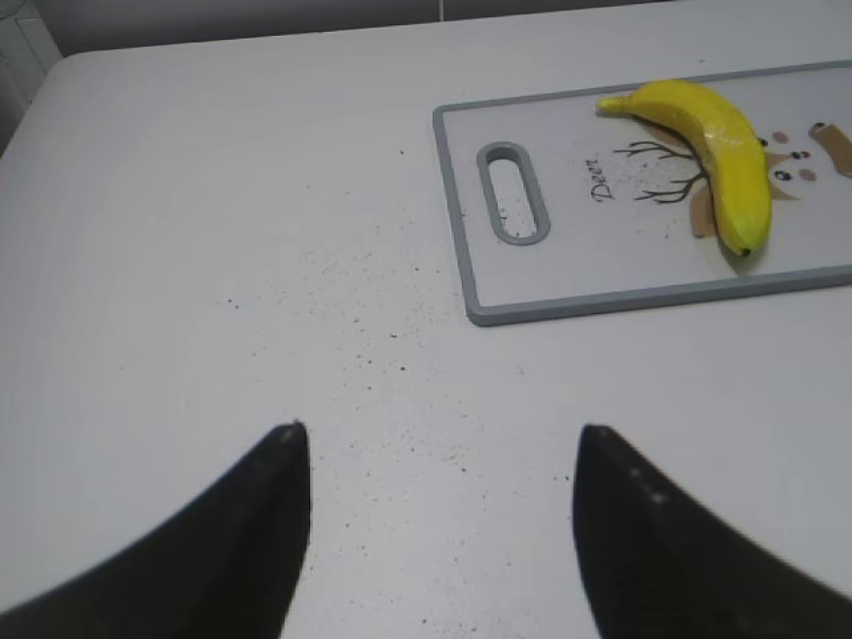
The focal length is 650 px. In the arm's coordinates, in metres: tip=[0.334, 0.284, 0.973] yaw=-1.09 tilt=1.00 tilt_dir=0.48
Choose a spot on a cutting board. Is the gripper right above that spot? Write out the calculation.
Cutting board: at (599, 301)
Where the gripper would land: below the image
Error right in the image ≈ 0.102 m
Error up in the image ≈ 0.202 m
Image right, in the arm's axes = (cos(yaw), sin(yaw)) = (cos(-1.09), sin(-1.09)) = (0.462, -0.887)
Image up, in the arm's axes = (-sin(yaw), cos(yaw)) = (0.887, 0.462)
Move = error right × image right + error up × image up = 0.102 × (0.462, -0.887) + 0.202 × (0.887, 0.462) = (0.226, 0.003) m
Goal = tip + move = (0.334, 0.284) + (0.226, 0.003) = (0.560, 0.287) m
Length of the move = √(0.226² + 0.003²) = 0.226 m
Lined up (within 0.02 m)? 0.226 ≥ 0.02, so no
